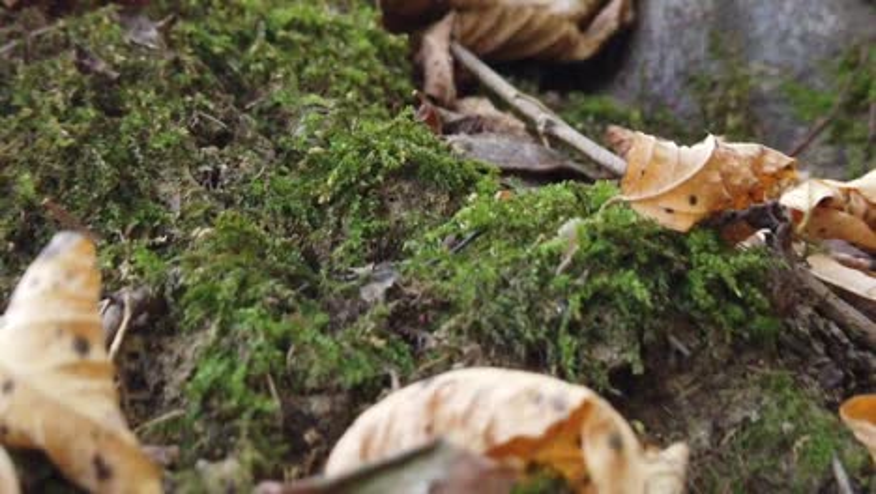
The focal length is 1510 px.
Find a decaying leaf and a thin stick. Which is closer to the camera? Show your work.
Decaying leaf: at (697, 176), depth ≈ 34.6 cm
Thin stick: at (538, 113), depth ≈ 48.0 cm
Depths: 34.6 < 48.0
Closer: decaying leaf
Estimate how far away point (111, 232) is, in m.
0.377
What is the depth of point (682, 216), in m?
0.347
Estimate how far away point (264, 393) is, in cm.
31.6
